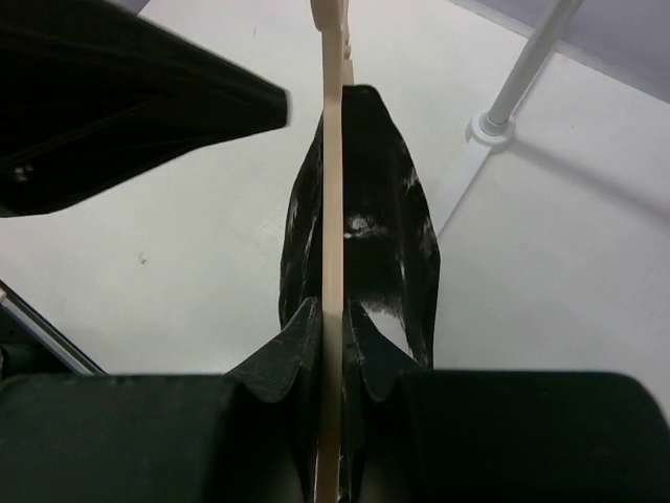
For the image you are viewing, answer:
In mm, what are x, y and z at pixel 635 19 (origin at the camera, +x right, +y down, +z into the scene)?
(378, -285, 507)

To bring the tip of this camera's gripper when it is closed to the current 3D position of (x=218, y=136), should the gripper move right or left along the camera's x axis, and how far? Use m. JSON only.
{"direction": "left", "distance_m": 0.034}

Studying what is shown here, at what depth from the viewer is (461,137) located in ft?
1.803

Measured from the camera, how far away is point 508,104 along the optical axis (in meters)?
0.466

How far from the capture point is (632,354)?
462mm

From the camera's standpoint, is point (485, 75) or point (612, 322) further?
point (485, 75)

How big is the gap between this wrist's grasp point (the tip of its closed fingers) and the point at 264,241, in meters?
0.403

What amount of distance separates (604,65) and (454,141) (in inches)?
9.42

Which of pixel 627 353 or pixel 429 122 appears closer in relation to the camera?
pixel 627 353

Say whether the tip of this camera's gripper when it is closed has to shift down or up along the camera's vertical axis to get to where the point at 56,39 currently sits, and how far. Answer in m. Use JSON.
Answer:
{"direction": "up", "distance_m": 0.061}

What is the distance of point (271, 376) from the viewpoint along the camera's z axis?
0.079 m

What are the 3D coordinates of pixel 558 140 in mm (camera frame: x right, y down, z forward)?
(297, -142, 535)

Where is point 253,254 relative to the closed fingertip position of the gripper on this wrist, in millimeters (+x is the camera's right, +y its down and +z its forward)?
(-101, -15, 389)

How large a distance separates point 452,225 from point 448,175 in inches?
2.55

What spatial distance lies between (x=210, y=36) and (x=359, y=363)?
2.237 feet

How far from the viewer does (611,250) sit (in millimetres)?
493

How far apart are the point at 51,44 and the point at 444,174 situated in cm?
50.6

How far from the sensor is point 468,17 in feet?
1.963

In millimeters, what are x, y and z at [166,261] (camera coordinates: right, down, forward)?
(-219, 16, 548)

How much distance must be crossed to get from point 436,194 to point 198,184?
1.057ft

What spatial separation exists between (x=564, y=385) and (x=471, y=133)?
54.7 cm

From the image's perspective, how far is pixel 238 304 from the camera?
0.524m

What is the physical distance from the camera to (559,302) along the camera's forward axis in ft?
1.586

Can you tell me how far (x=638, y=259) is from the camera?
0.487m
